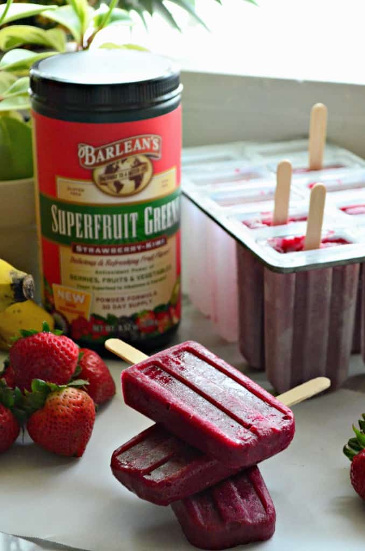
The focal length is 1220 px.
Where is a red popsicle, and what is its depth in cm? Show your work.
Position in the image: (209, 405)
Opposite edges: (128, 367), (287, 443)
Apparent span = √((287 − 128)² + (443 − 367)²) = 176 px
Physical span ≈ 9.3 cm
Distance from the camera = focal length × physical span / apparent span = 1220 × 9.3 / 176 = 64.5 cm
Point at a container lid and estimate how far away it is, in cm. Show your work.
Position in the image: (104, 79)
Opposite edges: (30, 81), (179, 78)
Apparent span = √((179 − 30)² + (81 − 78)²) = 149 px
Physical span ≈ 8.9 cm
Distance from the camera = focal length × physical span / apparent span = 1220 × 8.9 / 149 = 72.9 cm
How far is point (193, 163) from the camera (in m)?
0.87
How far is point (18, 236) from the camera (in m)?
0.84
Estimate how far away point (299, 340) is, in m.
0.74
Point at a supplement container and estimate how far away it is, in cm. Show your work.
Position in the image: (110, 194)
Opposite edges: (100, 49), (116, 336)
Apparent span = √((116 − 100)² + (336 − 49)²) = 287 px
Physical span ≈ 17.8 cm
Distance from the camera = focal length × physical span / apparent span = 1220 × 17.8 / 287 = 75.7 cm
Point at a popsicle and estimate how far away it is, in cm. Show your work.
Position in the image: (174, 456)
Opposite edges: (114, 474), (329, 385)
Apparent span = √((329 − 114)² + (474 − 385)²) = 233 px
Physical span ≈ 12.0 cm
Distance from the camera = focal length × physical span / apparent span = 1220 × 12.0 / 233 = 62.8 cm
